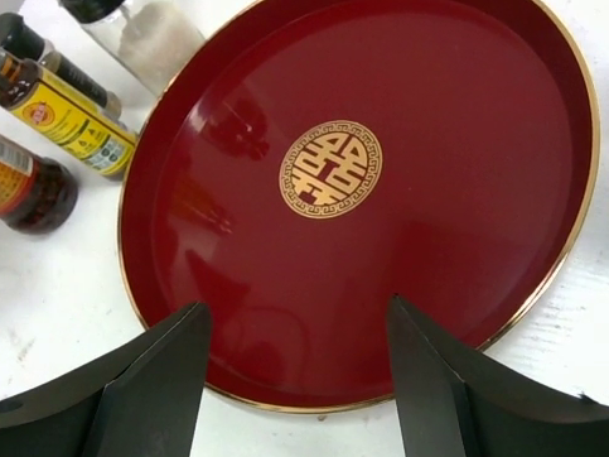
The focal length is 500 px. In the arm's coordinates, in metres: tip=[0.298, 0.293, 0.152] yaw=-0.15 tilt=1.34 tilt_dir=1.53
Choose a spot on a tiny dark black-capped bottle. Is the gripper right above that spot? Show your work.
Tiny dark black-capped bottle: at (6, 28)
Where the gripper would land: (405, 381)
Error right in the picture ≈ -0.233 m
Error up in the picture ≈ 0.241 m
Picture right, in the arm's axes = (cos(yaw), sin(yaw)) = (cos(-0.15), sin(-0.15)) = (0.989, -0.149)
Picture up, in the arm's axes = (-sin(yaw), cos(yaw)) = (0.149, 0.989)
Move = error right × picture right + error up × picture up = -0.233 × (0.989, -0.149) + 0.241 × (0.149, 0.989) = (-0.195, 0.273) m
New position = tip + move = (0.298, 0.293) + (-0.195, 0.273) = (0.103, 0.566) m
Length of the move = √((-0.195)² + 0.273²) = 0.335 m
Lined up (within 0.02 m)? 0.335 ≥ 0.02, so no
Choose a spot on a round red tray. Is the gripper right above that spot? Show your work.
Round red tray: at (382, 134)
Where the gripper would land: (405, 381)
Error right in the picture ≈ 0.002 m
Error up in the picture ≈ 0.150 m
Picture right, in the arm's axes = (cos(yaw), sin(yaw)) = (cos(-0.15), sin(-0.15)) = (0.989, -0.149)
Picture up, in the arm's axes = (-sin(yaw), cos(yaw)) = (0.149, 0.989)
Move = error right × picture right + error up × picture up = 0.002 × (0.989, -0.149) + 0.150 × (0.149, 0.989) = (0.024, 0.148) m
New position = tip + move = (0.298, 0.293) + (0.024, 0.148) = (0.322, 0.441) m
Length of the move = √(0.024² + 0.148²) = 0.150 m
Lined up (within 0.02 m)? 0.150 ≥ 0.02, so no
